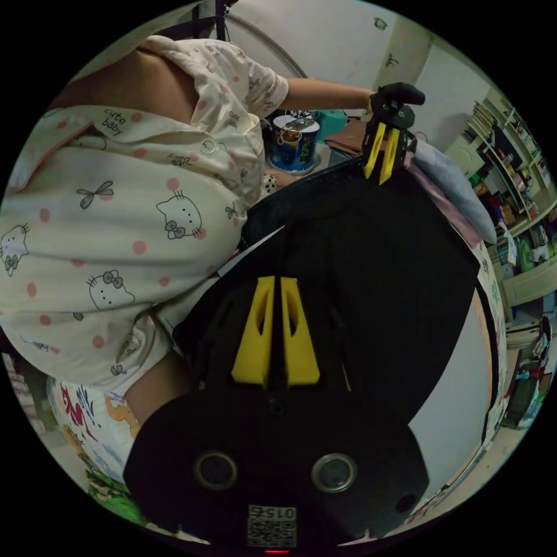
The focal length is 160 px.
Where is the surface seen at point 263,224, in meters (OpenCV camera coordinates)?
(-0.034, -0.121, 0.316)

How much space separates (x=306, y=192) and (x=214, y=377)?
1.243 feet

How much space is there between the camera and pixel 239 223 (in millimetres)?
255

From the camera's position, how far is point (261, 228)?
317mm

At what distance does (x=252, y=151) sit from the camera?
0.267 meters

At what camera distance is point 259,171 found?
0.321 metres

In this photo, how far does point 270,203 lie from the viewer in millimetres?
310

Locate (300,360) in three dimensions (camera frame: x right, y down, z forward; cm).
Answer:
(0.9, 3.2, 6.6)

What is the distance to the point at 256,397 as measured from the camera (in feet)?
0.157

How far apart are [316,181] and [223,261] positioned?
0.283 metres

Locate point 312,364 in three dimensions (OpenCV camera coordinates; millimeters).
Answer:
(14, 34, 64)

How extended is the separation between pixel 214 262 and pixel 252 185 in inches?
8.75

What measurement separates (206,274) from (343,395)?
9.44 inches

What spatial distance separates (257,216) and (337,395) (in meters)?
0.319

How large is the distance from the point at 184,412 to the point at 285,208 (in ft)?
1.163

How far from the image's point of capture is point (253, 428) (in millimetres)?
39

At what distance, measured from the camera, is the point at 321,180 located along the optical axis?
13.36 inches

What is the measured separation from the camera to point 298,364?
2.54 inches
